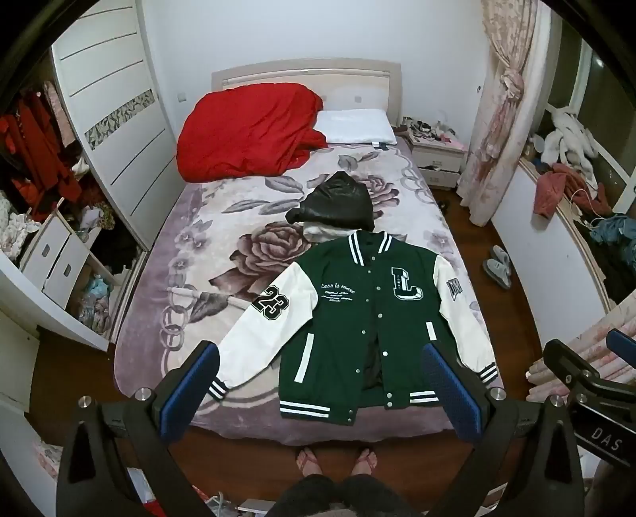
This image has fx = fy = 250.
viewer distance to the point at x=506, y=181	143.9 cm.
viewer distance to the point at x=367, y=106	176.2 cm.
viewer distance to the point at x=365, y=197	108.7 cm.
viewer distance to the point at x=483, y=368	70.4 cm.
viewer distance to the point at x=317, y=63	144.1 cm.
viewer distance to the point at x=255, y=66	143.6 cm.
